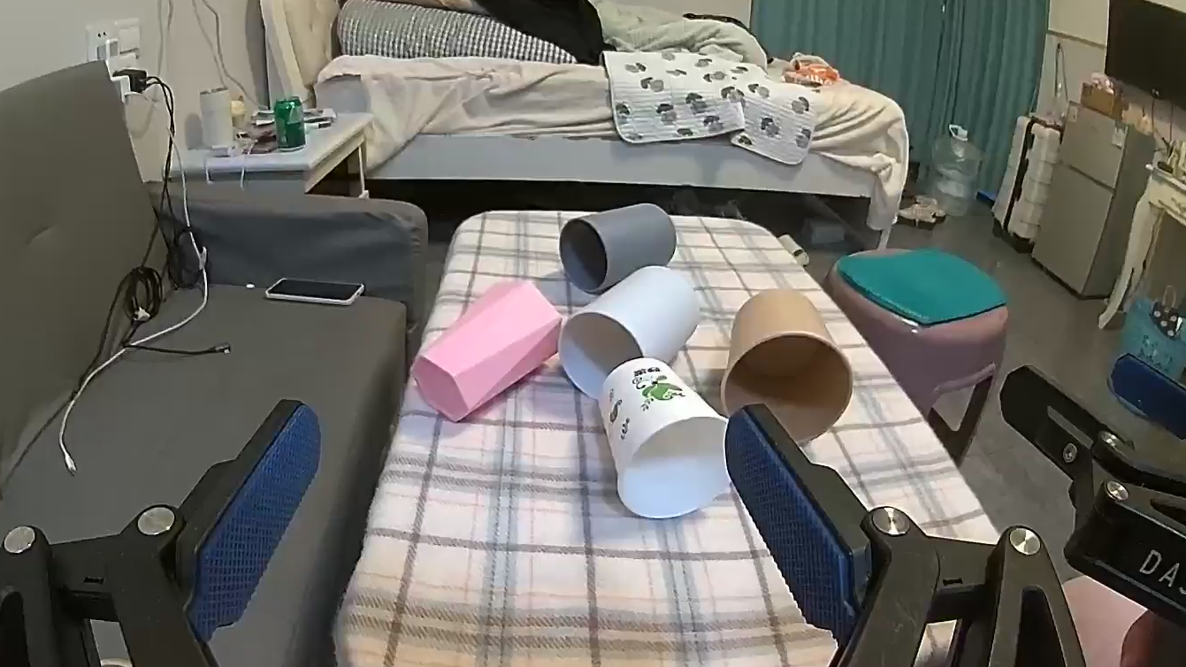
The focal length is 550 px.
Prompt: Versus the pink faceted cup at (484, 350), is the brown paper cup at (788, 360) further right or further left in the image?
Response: right

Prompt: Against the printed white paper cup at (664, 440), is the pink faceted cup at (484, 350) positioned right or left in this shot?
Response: left

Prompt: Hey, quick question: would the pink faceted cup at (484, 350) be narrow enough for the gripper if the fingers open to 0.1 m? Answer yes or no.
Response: Yes

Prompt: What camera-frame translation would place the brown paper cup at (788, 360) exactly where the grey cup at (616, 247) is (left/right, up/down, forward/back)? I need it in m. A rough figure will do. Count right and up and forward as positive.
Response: -0.12, 0.09, 0.11

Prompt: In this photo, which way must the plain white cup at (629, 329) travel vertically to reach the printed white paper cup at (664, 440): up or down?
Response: down

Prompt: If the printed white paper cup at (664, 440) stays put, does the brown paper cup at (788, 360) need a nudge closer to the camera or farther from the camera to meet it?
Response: closer

